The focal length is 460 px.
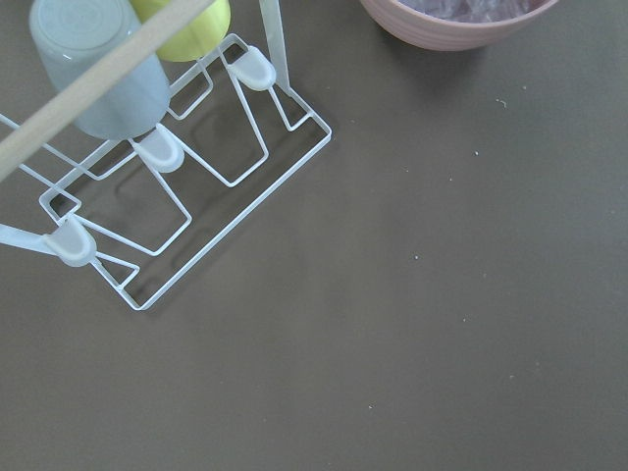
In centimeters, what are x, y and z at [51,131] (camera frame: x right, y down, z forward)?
(-13.5, -5.4, 23.3)

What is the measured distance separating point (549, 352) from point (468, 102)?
0.758ft

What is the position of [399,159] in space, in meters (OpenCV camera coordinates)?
(0.076, -0.071, 0.409)

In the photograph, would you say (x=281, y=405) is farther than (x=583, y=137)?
No

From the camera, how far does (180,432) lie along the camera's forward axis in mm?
373

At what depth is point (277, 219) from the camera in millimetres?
400

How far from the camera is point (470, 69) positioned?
1.386 ft

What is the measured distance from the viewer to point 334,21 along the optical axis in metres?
0.427

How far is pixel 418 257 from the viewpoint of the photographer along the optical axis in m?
0.397

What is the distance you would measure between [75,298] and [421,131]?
13.22 inches

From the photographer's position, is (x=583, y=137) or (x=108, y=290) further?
(x=583, y=137)

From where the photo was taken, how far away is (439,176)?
40.8cm

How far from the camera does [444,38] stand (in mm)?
350

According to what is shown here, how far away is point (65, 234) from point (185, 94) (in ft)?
0.716

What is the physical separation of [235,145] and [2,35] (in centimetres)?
24.3

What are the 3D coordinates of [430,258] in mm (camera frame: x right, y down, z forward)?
(101, 18, 397)

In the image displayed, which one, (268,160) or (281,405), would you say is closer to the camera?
(281,405)

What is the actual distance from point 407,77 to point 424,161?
0.267 ft

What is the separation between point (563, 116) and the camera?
0.417 metres

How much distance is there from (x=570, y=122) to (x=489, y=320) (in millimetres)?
198

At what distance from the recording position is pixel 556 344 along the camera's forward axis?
0.387m
